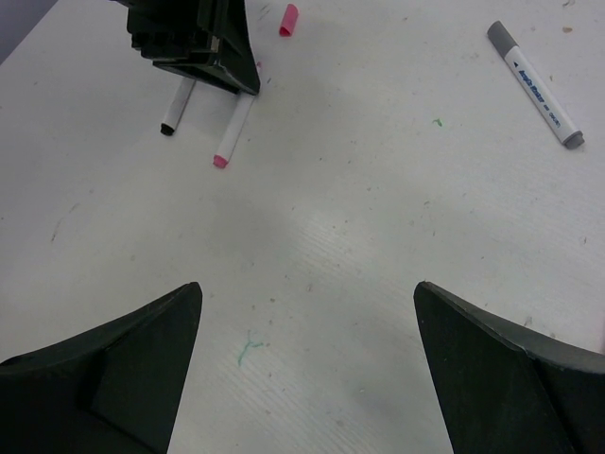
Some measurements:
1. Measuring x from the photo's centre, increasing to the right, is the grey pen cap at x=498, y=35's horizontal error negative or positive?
positive
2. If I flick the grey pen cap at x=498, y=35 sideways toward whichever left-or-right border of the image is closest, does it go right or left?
right
